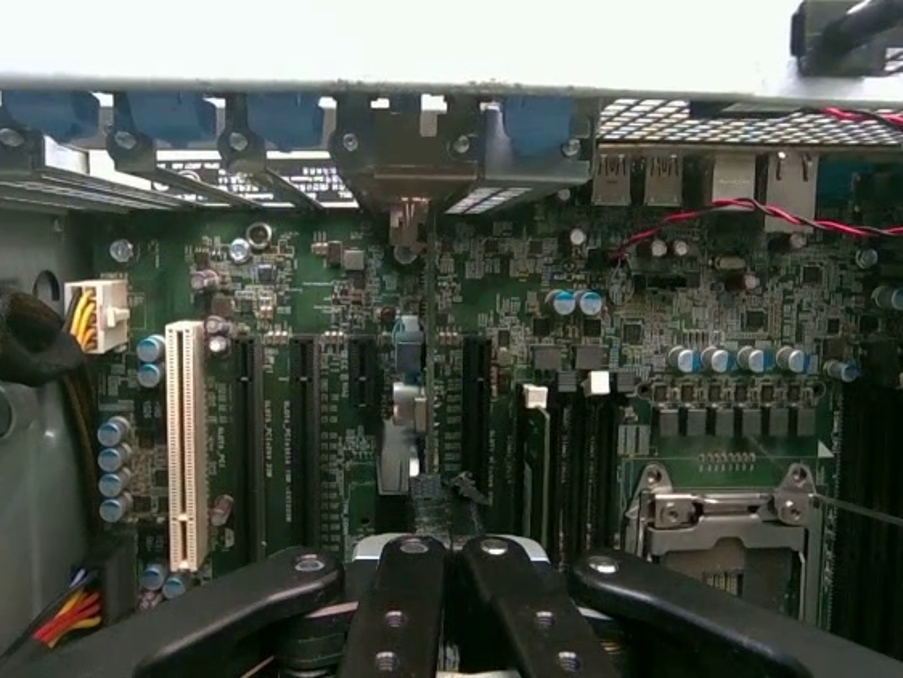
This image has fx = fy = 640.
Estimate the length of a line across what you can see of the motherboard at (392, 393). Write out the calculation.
Real span ~ 27.4 cm
Endpoints: (99, 385), (843, 406)
Span in the image = sqrt((843 - 99)**2 + (406 - 385)**2) = 744 px
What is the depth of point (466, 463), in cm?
22.9
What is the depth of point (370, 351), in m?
0.226
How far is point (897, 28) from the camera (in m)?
0.077
